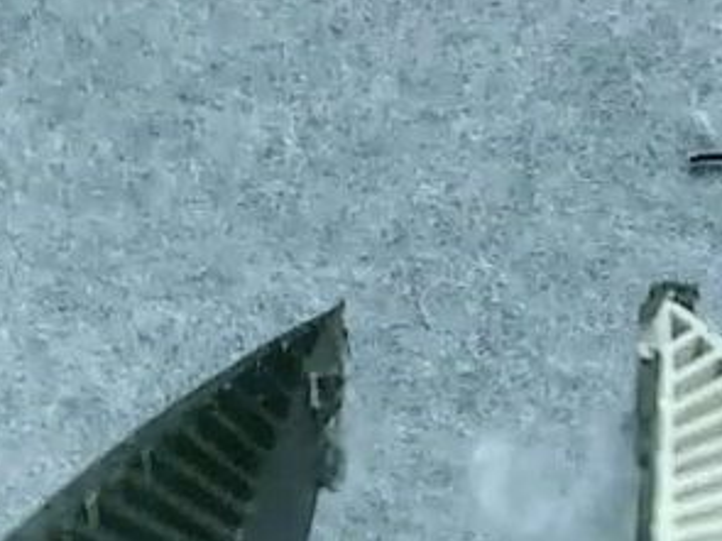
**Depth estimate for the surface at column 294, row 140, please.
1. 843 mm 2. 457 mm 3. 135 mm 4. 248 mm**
4. 248 mm

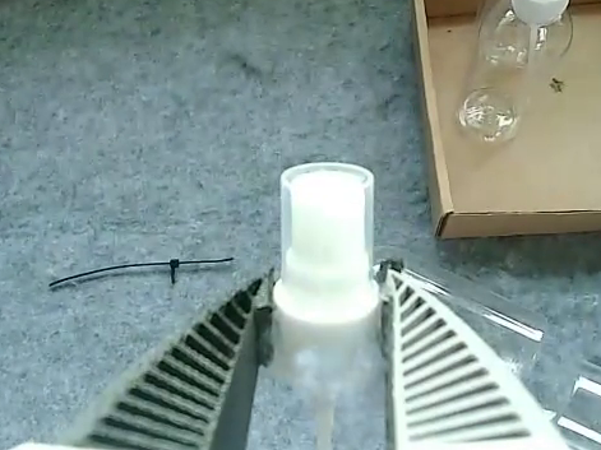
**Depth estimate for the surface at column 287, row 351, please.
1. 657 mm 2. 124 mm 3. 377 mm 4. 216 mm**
2. 124 mm

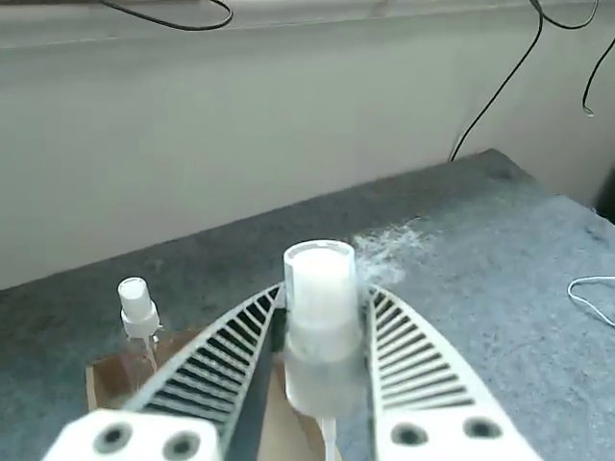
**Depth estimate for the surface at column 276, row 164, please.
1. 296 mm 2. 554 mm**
2. 554 mm

